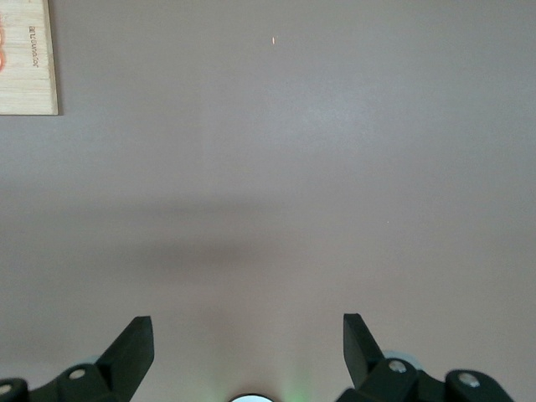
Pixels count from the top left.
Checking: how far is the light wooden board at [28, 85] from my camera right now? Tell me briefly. I'd estimate 60 cm.
